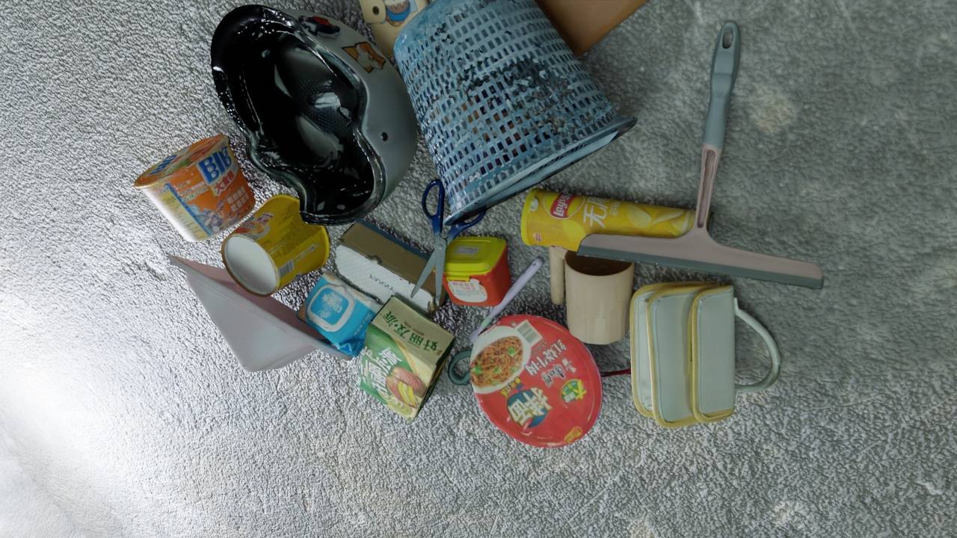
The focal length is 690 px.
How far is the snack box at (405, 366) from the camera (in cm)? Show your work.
Endpoints: (427, 318), (374, 397)
Actual size ~ 14.5 cm
Apparent size = sqrt((427 - 374)**2 + (397 - 318)**2) = 95 px
Distance from the camera = focal length * actual size / apparent size = 690 * 14.5 / 95 = 105.3 cm
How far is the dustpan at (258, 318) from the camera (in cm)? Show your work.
Endpoints: (169, 257), (350, 358)
Actual size ~ 32.9 cm
Apparent size = sqrt((350 - 169)**2 + (358 - 257)**2) = 207 px
Distance from the camera = focal length * actual size / apparent size = 690 * 32.9 / 207 = 109.7 cm
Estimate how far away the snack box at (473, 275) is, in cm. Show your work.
Endpoints: (477, 236), (477, 306)
Actual size ~ 9.4 cm
Apparent size = 306 - 236 = 70 px
Distance from the camera = focal length * actual size / apparent size = 690 * 9.4 / 70 = 92.7 cm
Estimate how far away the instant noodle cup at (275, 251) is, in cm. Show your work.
Endpoints: (248, 292), (322, 226)
Actual size ~ 15.2 cm
Apparent size = sqrt((322 - 248)**2 + (292 - 226)**2) = 99 px
Distance from the camera = focal length * actual size / apparent size = 690 * 15.2 / 99 = 105.9 cm
